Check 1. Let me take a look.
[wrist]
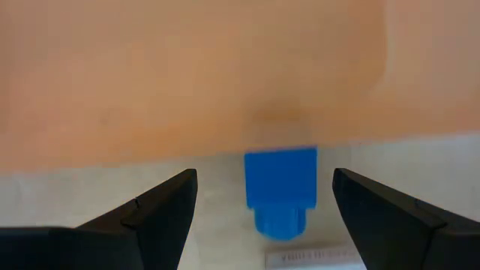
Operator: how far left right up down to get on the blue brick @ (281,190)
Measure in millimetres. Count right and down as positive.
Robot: 9, 8
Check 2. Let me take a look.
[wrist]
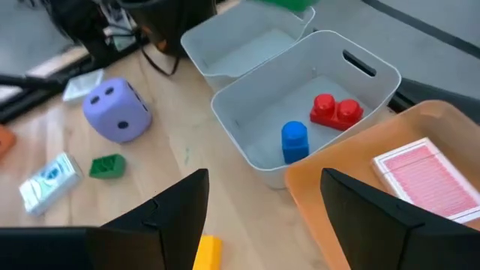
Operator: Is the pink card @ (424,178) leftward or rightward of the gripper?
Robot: right
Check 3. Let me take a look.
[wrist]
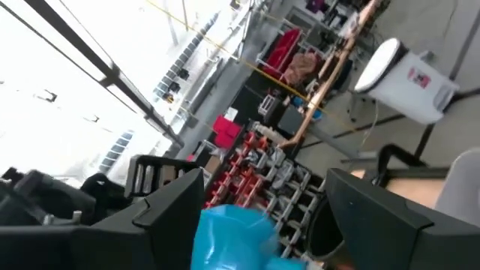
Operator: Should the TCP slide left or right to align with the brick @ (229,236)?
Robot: left
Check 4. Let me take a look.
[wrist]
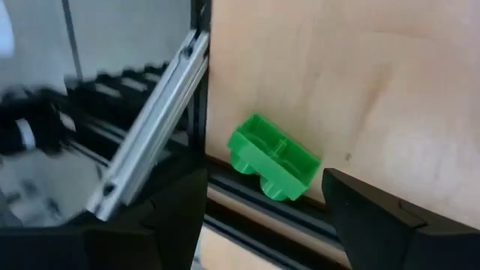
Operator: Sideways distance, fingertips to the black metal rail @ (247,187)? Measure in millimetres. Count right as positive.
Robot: -5
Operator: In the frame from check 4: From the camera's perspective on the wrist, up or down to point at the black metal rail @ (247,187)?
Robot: down
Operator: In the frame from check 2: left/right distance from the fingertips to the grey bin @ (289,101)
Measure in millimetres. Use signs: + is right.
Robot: 64
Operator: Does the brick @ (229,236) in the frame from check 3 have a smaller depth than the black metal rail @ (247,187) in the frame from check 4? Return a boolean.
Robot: True
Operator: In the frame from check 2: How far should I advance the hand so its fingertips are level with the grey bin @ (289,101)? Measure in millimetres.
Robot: 281
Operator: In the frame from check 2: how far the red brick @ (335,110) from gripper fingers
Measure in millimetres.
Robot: 251
